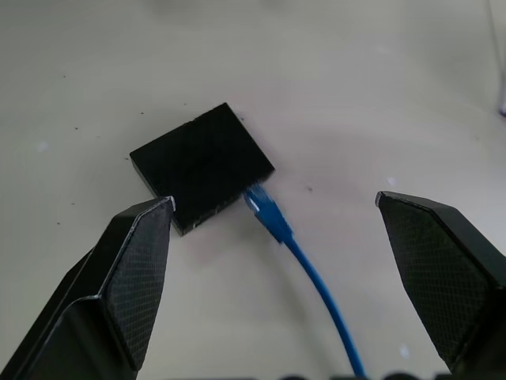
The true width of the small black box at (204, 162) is 56 millimetres.
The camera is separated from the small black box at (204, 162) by 153 millimetres.
